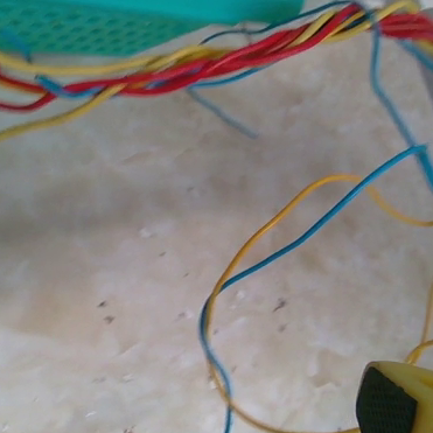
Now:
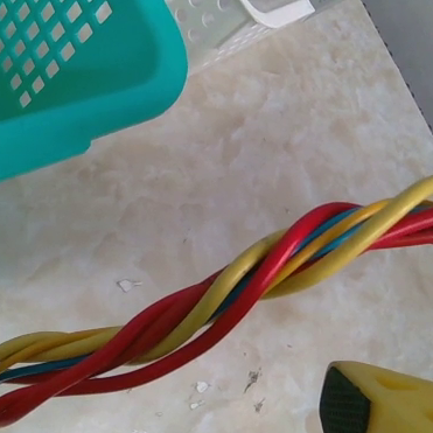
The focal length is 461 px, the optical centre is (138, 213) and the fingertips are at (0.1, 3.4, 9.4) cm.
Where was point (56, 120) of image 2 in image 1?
out of view
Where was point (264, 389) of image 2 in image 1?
[288, 316]
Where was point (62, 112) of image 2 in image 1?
out of view
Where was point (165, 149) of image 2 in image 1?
[239, 101]
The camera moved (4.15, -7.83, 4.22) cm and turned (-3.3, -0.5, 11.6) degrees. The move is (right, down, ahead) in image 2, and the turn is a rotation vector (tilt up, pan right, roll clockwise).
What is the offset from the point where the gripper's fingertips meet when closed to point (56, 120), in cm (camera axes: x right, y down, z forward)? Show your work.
Same point in image 1: out of view, so can't triangulate
Depth by eye: about 14.2 cm
Right of the camera = (x - centre x) * depth / focal length = (56 - 138) * 14.2 / 461 = -2.5 cm
Down from the camera = (y - centre y) * depth / focal length = (120 - 213) * 14.2 / 461 = -2.9 cm
From the fingertips = (right, down, depth) - fingertips = (-2.5, -2.9, 14.2) - (0.1, 3.4, 9.4) = (-2.6, -6.3, 4.8) cm
Would closing now pinch that exact spot? no
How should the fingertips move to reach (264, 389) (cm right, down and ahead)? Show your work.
Same point in image 1: (288, 316)
Lens distortion: small
Corrected for the turn = (288, 316) rotated by (3.3, 0.5, -11.6) degrees = (306, 257)
Disparity in y = 257 - 389 = -132 px
Pixels from centre = 257 - 213 = 44 px
Depth = (focal length * move down - pixels from centre * move ahead) / disparity = (461 * (-7.83) - 44 * 4.22) / (-132) = (-3609.63 - 185.68) / (-132) = -3795.31 / (-132) = 28.8 cm
Right of the camera = (x - centre x) * depth / focal length = (264 - 138) * 28.8 / 461 = 7.9 cm
Down from the camera = (y - centre y) * depth / focal length = (389 - 213) * 28.8 / 461 = 11.0 cm
From the fingertips = (right, down, depth) - fingertips = (7.9, 11.0, 28.8) - (0.1, 3.4, 9.4) = (7.8, 7.6, 19.4) cm
Would closing now pinch that exact spot? no
